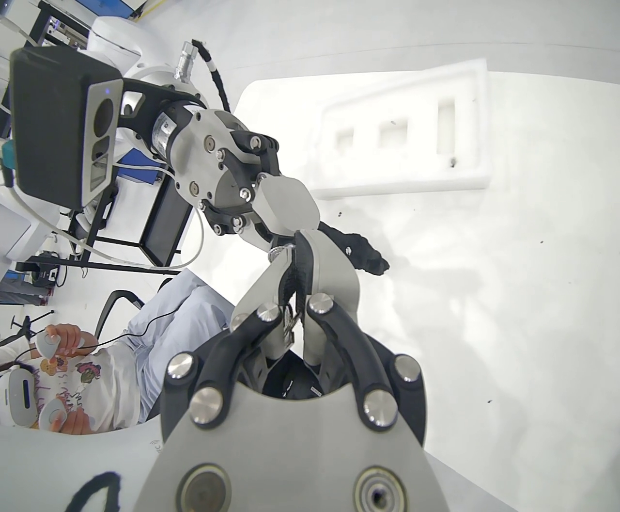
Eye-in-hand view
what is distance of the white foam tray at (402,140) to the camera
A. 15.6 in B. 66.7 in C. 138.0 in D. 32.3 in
A.
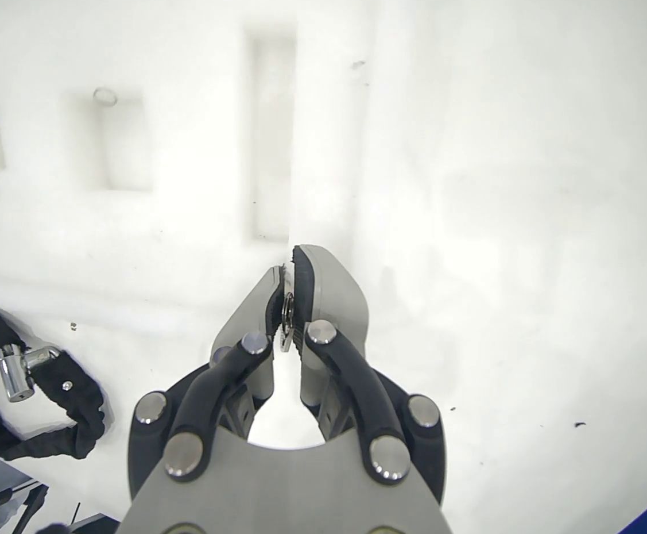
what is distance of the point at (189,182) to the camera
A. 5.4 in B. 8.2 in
A.
